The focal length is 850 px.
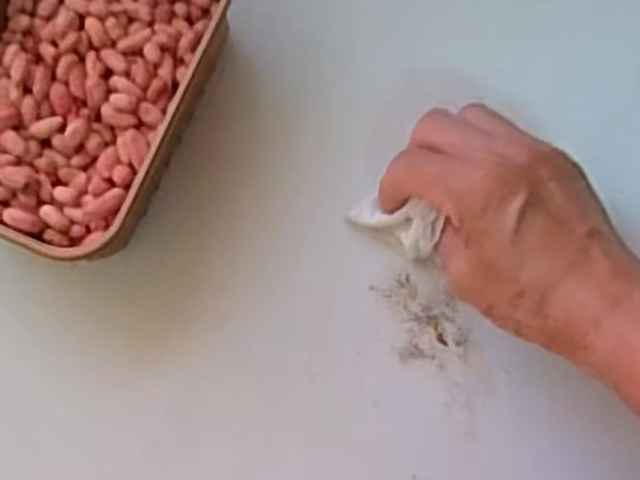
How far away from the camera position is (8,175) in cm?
44.0

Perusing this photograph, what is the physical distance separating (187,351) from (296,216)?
0.097m

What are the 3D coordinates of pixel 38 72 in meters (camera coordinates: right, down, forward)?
(-0.150, -0.087, 0.452)

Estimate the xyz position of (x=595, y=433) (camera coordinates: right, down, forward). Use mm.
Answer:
(140, 101, 442)

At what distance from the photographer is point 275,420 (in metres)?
0.457

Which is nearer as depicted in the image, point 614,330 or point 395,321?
point 614,330

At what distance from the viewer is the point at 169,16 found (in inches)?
18.46

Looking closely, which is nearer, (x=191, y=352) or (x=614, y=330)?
(x=614, y=330)

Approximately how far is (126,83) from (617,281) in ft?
0.849

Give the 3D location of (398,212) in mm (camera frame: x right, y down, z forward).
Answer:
(38, -12, 444)

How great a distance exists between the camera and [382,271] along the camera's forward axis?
460mm

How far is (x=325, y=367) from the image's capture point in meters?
0.456

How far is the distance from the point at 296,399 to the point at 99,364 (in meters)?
0.114

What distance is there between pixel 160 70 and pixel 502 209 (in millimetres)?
194

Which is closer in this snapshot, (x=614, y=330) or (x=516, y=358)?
(x=614, y=330)

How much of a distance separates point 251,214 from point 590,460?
0.728 ft

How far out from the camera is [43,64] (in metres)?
0.453

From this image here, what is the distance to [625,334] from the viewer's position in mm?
353

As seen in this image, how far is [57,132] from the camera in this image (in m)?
0.450

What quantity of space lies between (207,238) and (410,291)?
0.116 meters

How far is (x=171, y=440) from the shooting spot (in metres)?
0.461
